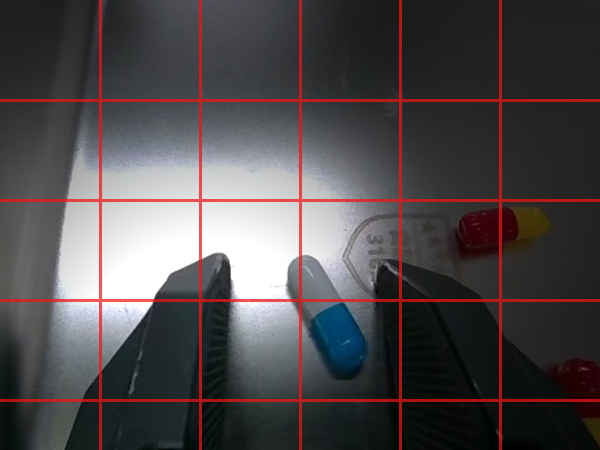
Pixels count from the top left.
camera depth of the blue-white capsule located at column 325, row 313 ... 0.099m.
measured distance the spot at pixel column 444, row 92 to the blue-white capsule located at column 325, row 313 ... 0.063m.
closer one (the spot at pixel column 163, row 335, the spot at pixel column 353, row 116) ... The spot at pixel column 163, row 335.
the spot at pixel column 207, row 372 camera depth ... 0.069m.
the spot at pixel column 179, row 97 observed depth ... 0.120m.
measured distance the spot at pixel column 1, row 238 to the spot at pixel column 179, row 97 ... 0.050m.
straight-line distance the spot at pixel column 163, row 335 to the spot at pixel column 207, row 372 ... 0.008m.
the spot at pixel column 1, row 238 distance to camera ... 0.096m.
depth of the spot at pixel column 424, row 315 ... 0.078m.
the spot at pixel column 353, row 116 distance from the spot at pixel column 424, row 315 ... 0.059m.
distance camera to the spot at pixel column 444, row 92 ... 0.126m.
